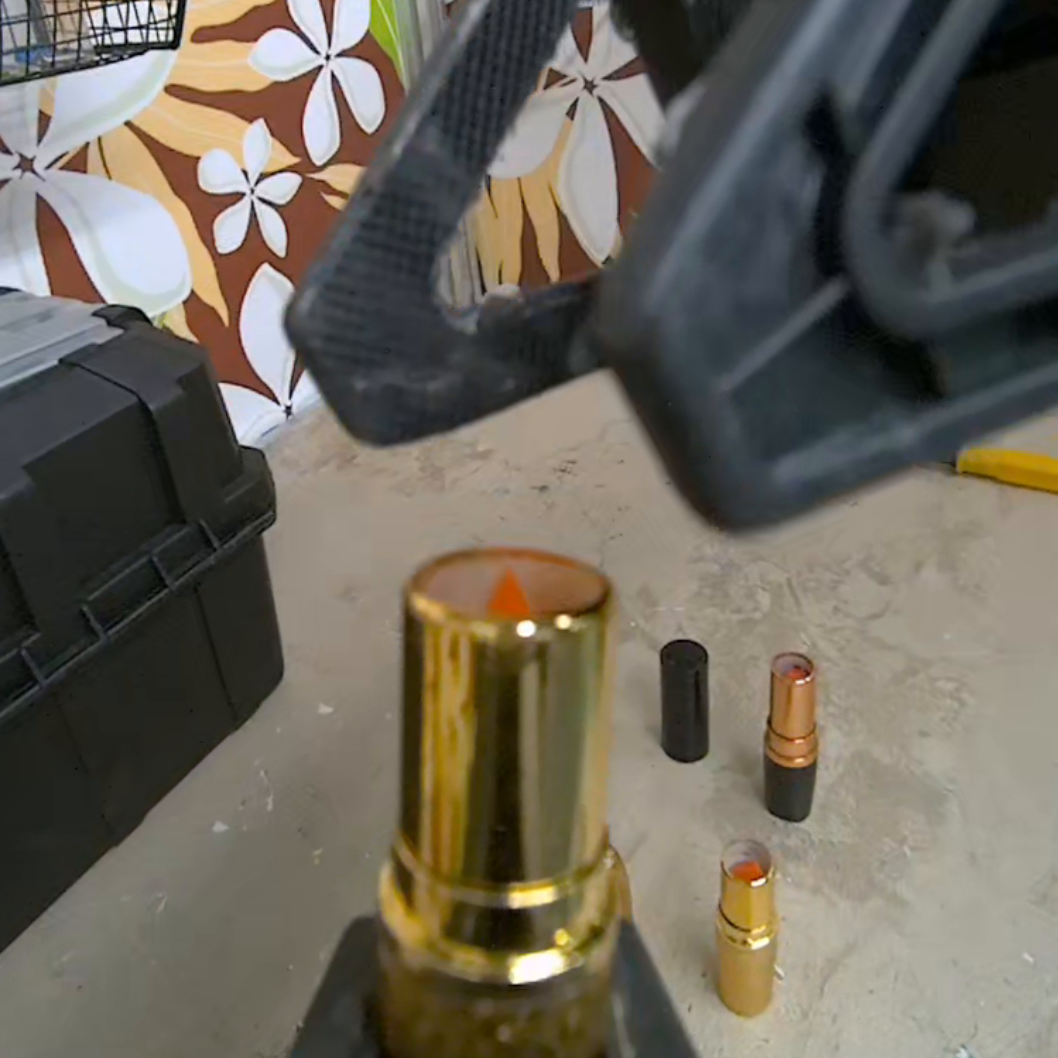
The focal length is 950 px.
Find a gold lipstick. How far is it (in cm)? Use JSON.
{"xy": [502, 870], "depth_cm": 7.1}
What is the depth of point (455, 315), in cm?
9.1
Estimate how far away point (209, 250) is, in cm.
69.8
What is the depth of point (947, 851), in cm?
35.6
